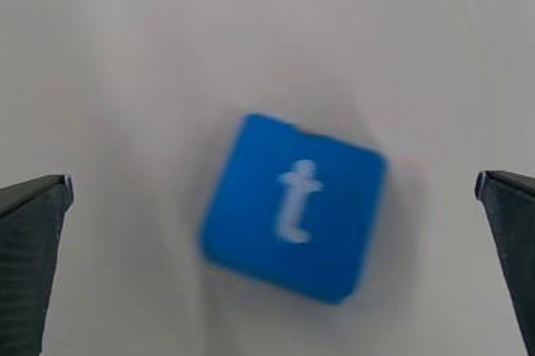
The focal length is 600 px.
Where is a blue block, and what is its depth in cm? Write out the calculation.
Pixel: (297, 192)
Edges: (219, 183), (369, 233)
Apparent span = sqrt((369 - 219)^2 + (233 - 183)^2) = 158 px
Actual span: about 3.2 cm
Depth = focal length * actual span / apparent span = 600 * 3.2 / 158 = 12.2 cm
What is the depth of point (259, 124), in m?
0.129
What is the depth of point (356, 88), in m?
0.139
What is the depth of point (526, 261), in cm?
8.7
